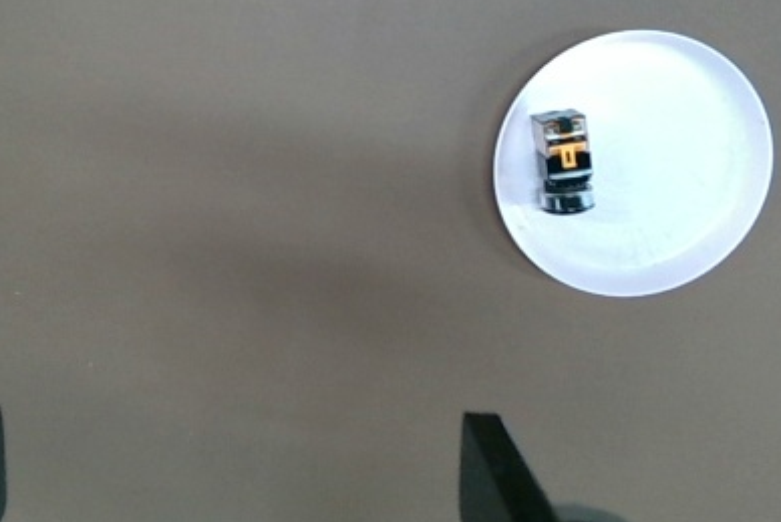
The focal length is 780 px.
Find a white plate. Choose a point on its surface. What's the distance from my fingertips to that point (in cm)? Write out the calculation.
Where the fingertips would meet: at (239, 432), depth ≈ 16.4 cm
White plate: at (677, 123), depth ≈ 53.4 cm
Forward = object depth - fingertip depth = 53.4 - 16.4 = 37.0 cm
Right of the fingertips ≈ 27.7 cm
Down from the fingertips ≈ -7.7 cm
Straight-line distance = √(forward² + right² + down²) = √(37.0² + 27.7² + (-7.7)²) = 46.9 cm
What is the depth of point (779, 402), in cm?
57.0
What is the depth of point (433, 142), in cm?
55.4
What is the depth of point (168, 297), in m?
0.589
